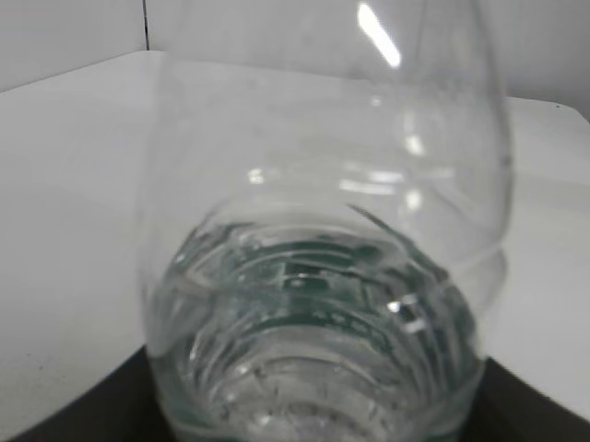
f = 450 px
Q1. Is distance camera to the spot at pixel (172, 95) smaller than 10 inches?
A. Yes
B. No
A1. B

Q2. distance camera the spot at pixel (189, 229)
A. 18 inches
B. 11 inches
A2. B

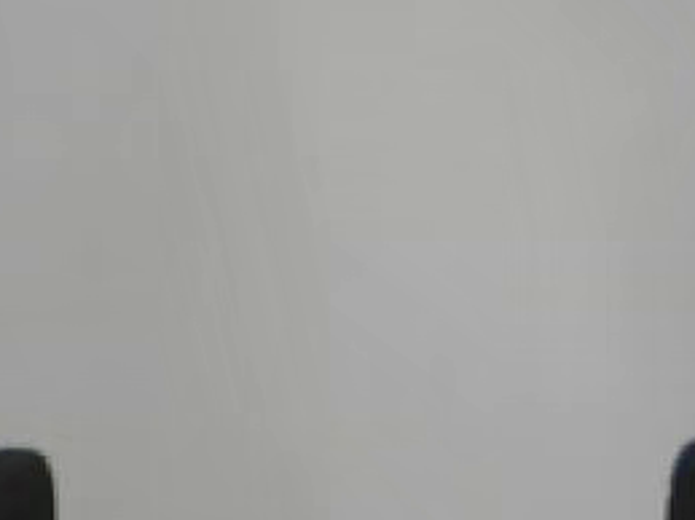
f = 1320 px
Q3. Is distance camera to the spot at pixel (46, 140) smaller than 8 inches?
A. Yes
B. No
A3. B

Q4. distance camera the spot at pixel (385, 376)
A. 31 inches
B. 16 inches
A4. B

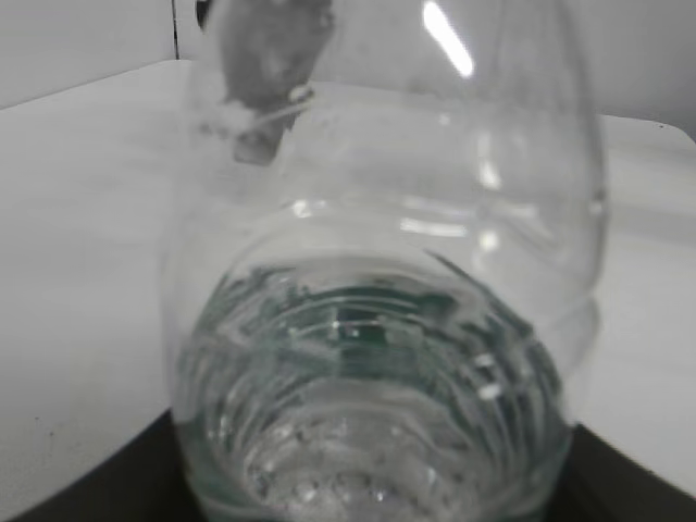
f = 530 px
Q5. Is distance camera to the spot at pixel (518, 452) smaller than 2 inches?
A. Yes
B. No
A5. B

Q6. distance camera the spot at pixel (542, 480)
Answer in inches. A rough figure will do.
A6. 3 inches

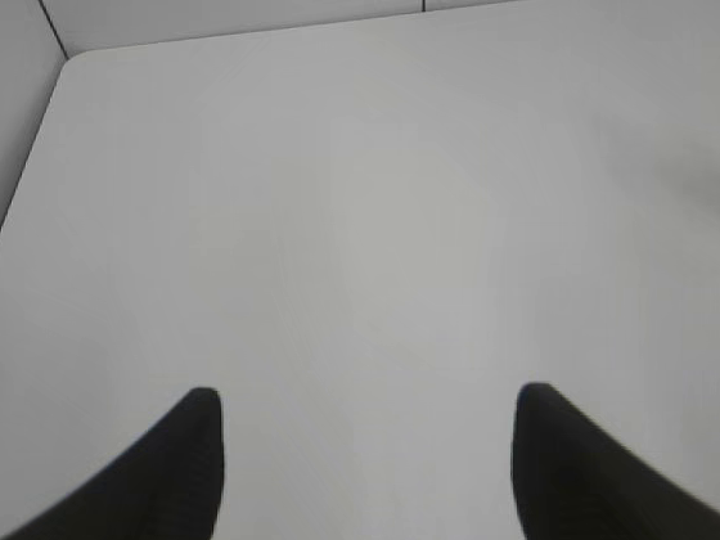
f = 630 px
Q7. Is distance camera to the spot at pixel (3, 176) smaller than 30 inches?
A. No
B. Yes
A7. B

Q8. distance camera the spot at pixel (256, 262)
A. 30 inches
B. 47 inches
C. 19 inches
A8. C

